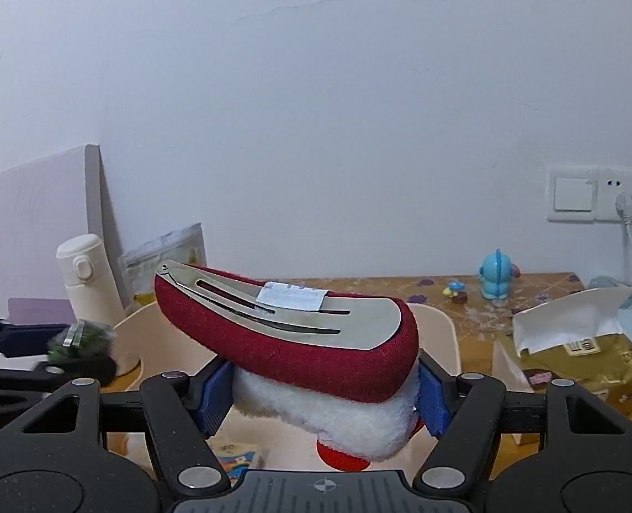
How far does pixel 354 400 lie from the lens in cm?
11.1

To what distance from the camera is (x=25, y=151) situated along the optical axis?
75.8 centimetres

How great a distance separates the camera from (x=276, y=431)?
1.209 feet

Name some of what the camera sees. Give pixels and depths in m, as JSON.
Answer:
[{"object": "gold tissue box", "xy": [582, 360], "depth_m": 0.299}]

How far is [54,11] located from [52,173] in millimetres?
357

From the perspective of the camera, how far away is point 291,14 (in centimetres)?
56.0

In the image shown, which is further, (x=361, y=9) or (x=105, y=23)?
(x=105, y=23)

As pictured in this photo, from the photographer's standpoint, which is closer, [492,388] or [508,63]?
[492,388]

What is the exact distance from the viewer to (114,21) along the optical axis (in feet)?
2.01

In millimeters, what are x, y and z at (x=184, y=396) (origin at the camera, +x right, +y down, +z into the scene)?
(-34, 36, 97)

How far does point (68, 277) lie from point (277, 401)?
1.388 ft

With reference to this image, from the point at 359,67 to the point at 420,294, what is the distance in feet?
1.17

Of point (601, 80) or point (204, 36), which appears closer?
point (601, 80)

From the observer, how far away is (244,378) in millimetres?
123

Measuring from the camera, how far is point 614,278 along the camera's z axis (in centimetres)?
58.5

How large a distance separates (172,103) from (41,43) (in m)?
0.40

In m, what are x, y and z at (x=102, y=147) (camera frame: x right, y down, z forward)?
(-0.416, -0.214, 0.710)

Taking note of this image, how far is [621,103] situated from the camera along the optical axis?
48.9 cm
